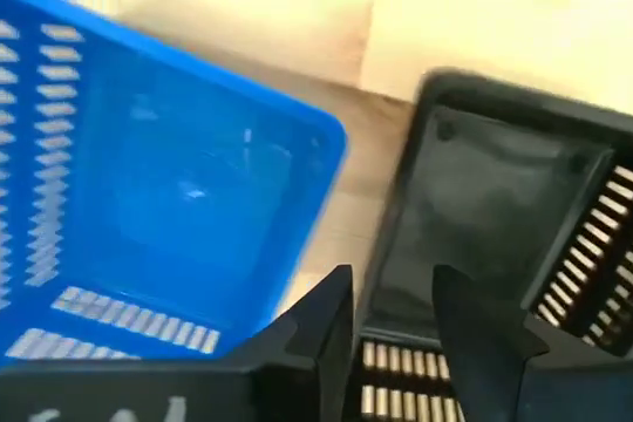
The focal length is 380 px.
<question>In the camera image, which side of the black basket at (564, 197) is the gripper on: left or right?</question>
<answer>left</answer>
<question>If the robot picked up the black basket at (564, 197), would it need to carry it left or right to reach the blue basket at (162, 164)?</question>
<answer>left</answer>
